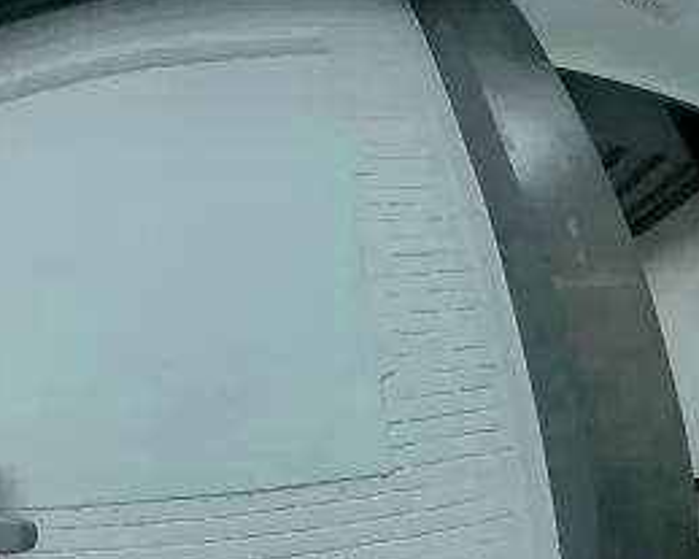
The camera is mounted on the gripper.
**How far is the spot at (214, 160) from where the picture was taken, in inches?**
Somewhere near 52.7 in.

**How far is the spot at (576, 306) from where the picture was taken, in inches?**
Somewhere near 39.9 in.

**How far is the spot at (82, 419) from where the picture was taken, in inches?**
Somewhere near 38.1 in.

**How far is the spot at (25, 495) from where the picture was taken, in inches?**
Somewhere near 33.7 in.

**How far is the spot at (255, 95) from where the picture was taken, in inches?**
Somewhere near 57.9 in.

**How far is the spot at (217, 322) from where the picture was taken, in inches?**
Somewhere near 44.2 in.

